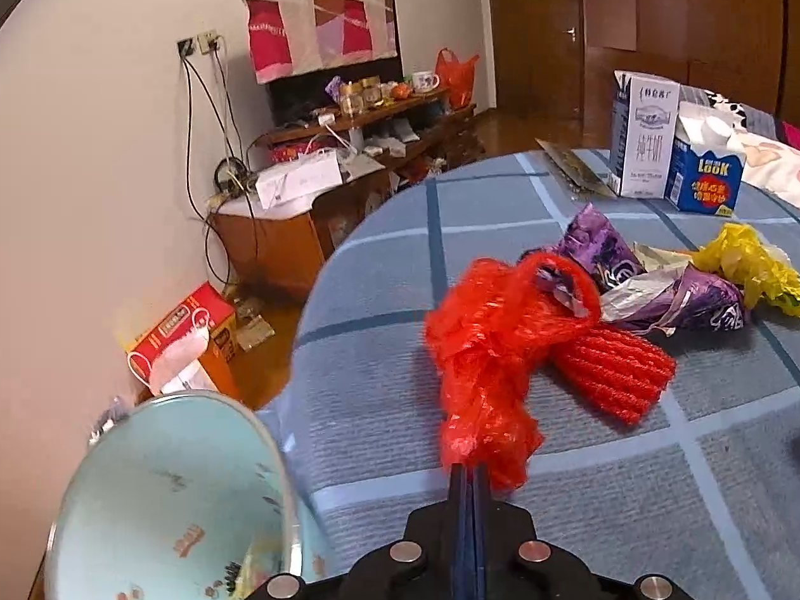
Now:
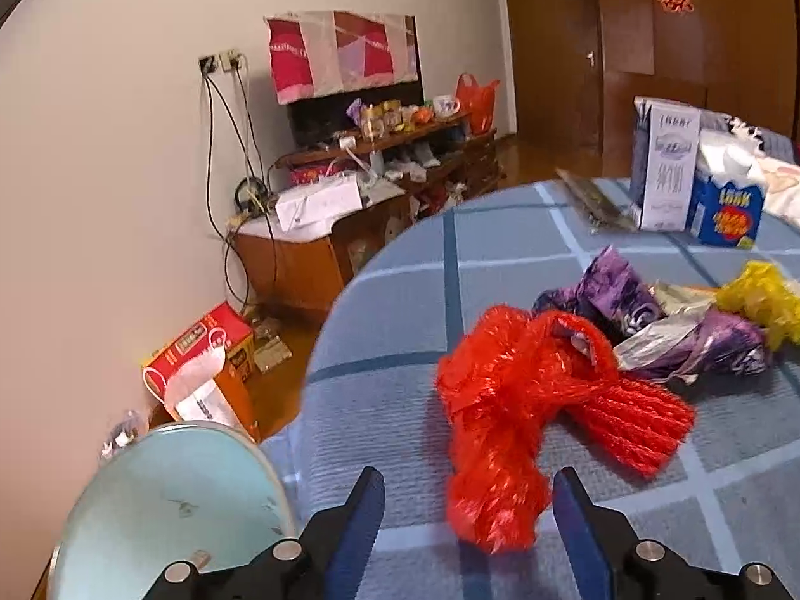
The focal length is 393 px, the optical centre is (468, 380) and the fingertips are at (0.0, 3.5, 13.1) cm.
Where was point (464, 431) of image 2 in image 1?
[455, 376]
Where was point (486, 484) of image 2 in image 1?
[480, 422]
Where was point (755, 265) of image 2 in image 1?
[732, 227]
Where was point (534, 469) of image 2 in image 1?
[523, 412]
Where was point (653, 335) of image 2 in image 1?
[632, 289]
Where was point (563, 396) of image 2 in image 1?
[550, 337]
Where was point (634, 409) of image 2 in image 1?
[616, 358]
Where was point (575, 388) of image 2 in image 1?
[562, 327]
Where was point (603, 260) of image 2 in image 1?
[583, 217]
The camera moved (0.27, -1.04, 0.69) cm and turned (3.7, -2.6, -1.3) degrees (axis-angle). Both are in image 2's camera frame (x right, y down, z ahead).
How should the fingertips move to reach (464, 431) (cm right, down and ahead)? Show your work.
In image 1: (455, 376)
Lens distortion: small
Corrected for the turn = (455, 376) rotated by (-3.7, 2.6, 1.3) degrees = (473, 401)
Shift in y = 401 - 431 = -30 px
Pixels from centre = 401 - 380 = 21 px
Depth = (focal length * move down - pixels from centre * move ahead) / shift = (393 * (-1.04) - 21 * 0.69) / (-30) = (-408.72 - 14.49) / (-30) = -423.21 / (-30) = 14.1 cm
Right of the camera = (x - centre x) * depth / focal length = (464 - 468) * 14.1 / 393 = -0.1 cm
Down from the camera = (y - centre y) * depth / focal length = (431 - 380) * 14.1 / 393 = 1.8 cm
Offset = (right, down, depth) - fingertips = (-0.1, 1.8, 14.1) - (0.0, 3.5, 13.1) = (-0.1, -1.7, 1.0) cm
Is that point where the fingertips would close? maybe
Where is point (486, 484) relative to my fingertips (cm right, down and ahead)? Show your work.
In image 1: (480, 422)
Lens distortion: small
Corrected for the turn = (480, 422) rotated by (-3.7, 2.6, 1.3) degrees = (497, 448)
Shift in y = 448 - 484 = -36 px
Pixels from centre = 448 - 380 = 68 px
Depth = (focal length * move down - pixels from centre * move ahead) / shift = (393 * (-1.04) - 68 * 0.69) / (-36) = (-408.72 - 46.92) / (-36) = -455.64 / (-36) = 12.7 cm
Right of the camera = (x - centre x) * depth / focal length = (486 - 468) * 12.7 / 393 = 0.6 cm
Down from the camera = (y - centre y) * depth / focal length = (484 - 380) * 12.7 / 393 = 3.4 cm
Offset = (right, down, depth) - fingertips = (0.6, 3.4, 12.7) - (0.0, 3.5, 13.1) = (0.6, -0.1, -0.4) cm
Is that point where the fingertips would close? yes
